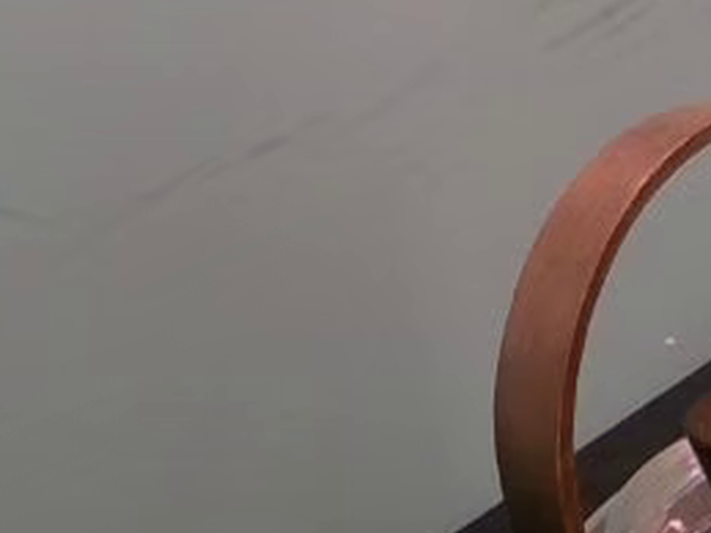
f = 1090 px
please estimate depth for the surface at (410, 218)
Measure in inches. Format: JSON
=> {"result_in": 17}
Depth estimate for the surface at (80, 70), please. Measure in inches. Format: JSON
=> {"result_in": 15}
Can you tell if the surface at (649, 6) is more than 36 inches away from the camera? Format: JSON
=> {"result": false}
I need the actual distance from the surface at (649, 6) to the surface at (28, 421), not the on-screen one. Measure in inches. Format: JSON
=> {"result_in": 11}
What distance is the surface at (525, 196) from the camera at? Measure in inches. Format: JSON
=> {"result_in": 17}
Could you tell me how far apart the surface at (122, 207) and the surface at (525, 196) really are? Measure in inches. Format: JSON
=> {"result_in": 6}
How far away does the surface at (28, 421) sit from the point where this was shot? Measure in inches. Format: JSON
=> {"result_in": 16}
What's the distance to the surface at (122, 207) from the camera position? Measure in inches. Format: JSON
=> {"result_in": 15}
